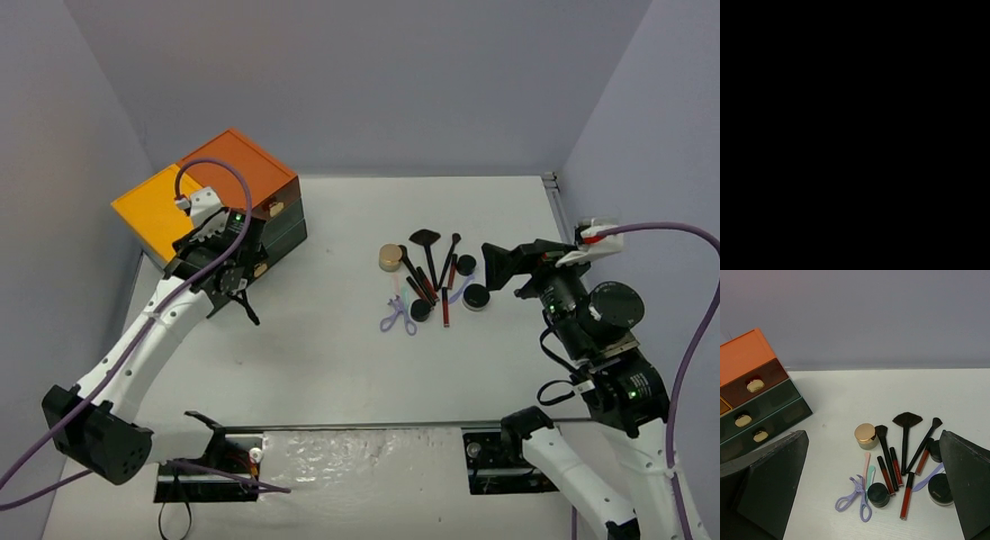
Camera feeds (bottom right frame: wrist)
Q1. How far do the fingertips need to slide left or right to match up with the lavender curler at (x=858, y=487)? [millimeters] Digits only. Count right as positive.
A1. -33

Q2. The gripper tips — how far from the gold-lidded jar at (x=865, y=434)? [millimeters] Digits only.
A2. 428

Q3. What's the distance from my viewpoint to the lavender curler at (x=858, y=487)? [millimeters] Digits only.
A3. 526

